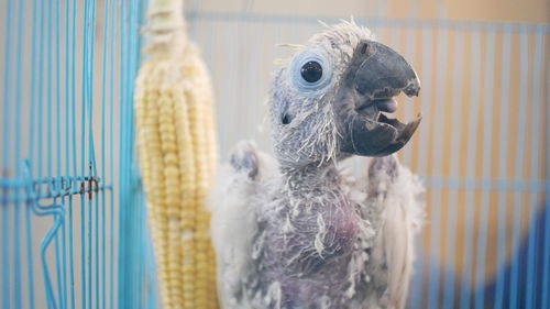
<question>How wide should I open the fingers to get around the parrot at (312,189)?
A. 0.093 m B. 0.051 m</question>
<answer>A</answer>
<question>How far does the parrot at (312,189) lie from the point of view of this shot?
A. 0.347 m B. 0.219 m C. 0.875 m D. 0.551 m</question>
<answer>A</answer>
